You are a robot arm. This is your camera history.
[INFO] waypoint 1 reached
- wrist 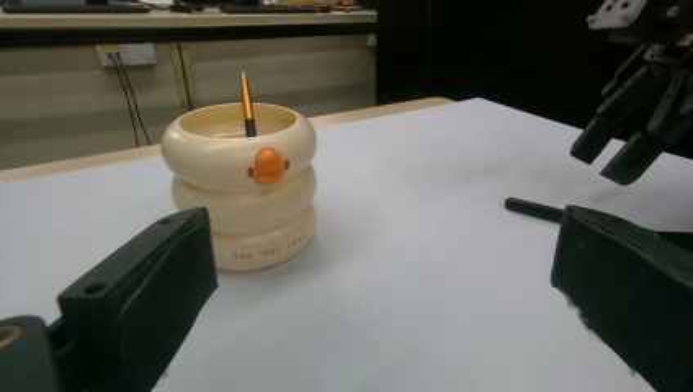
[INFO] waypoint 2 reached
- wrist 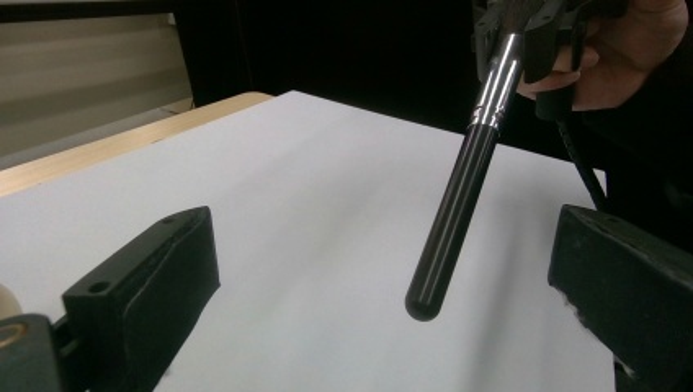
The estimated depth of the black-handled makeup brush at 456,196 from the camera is five inches.
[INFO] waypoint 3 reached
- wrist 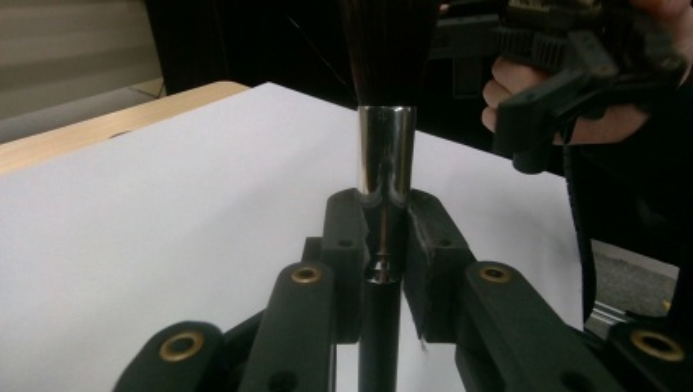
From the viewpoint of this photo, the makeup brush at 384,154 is three inches away.
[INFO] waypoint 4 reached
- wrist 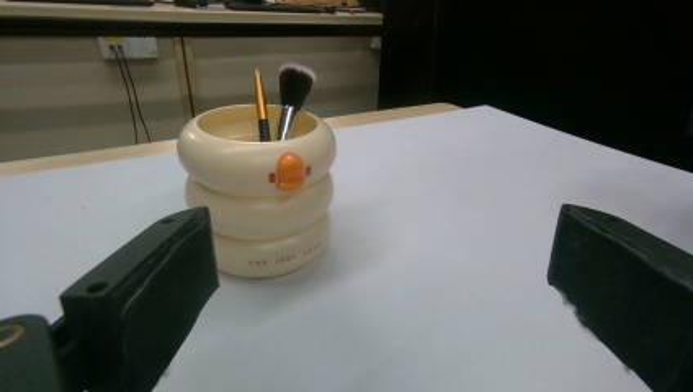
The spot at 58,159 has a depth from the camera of seventeen inches.
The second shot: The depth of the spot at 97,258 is eleven inches.
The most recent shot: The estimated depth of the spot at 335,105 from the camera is seventy-four inches.
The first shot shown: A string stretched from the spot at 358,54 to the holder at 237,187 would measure seventy inches.
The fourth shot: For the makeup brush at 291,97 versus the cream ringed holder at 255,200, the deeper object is the makeup brush.
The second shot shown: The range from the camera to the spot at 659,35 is eight inches.
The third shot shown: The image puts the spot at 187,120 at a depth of eighteen inches.
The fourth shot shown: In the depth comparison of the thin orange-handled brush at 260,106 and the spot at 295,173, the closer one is the spot at 295,173.
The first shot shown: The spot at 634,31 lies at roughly eleven inches from the camera.
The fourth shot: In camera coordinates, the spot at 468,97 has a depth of fifty-six inches.
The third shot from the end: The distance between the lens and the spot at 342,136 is nineteen inches.
